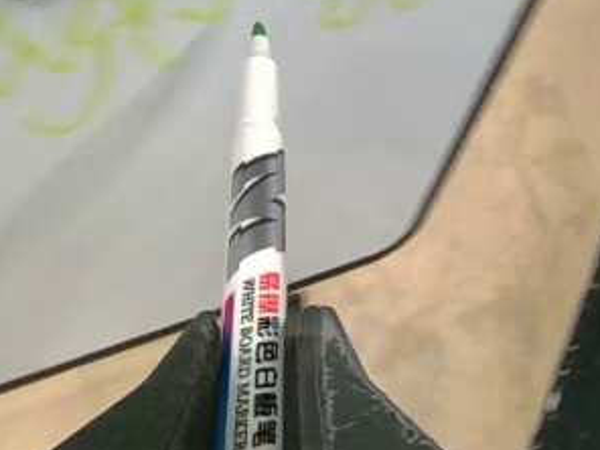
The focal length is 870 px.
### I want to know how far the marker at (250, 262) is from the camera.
Somewhere near 141 millimeters.

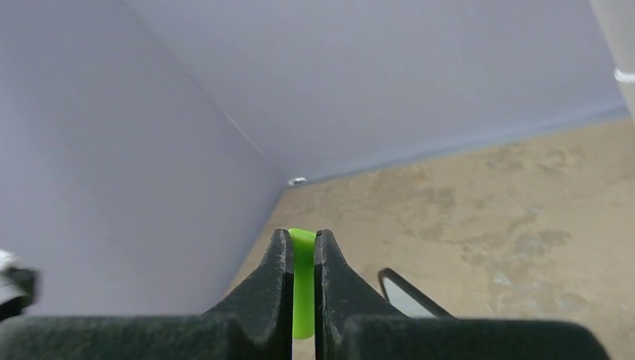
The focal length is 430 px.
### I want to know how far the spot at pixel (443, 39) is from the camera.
Somewhere near 614 millimeters.

